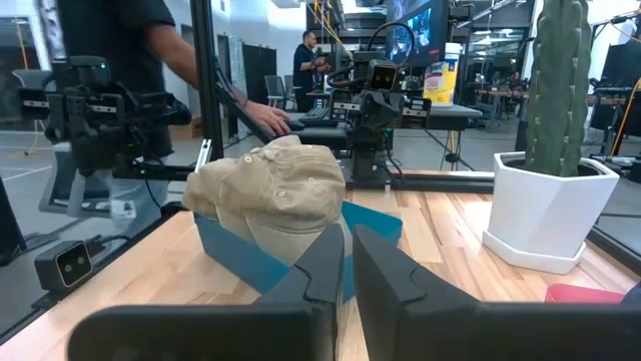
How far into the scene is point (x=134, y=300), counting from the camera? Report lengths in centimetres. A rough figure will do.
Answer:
Somewhere near 38 cm.
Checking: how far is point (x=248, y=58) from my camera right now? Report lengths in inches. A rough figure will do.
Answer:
Roughly 221 in from the viewpoint.
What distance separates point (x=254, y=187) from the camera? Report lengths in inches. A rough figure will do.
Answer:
It's roughly 14 in from the lens.
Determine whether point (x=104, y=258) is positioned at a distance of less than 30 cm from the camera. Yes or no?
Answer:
No.
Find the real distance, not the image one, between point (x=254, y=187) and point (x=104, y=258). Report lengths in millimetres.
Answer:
Roughly 275 mm.
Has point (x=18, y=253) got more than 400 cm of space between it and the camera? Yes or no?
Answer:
No.
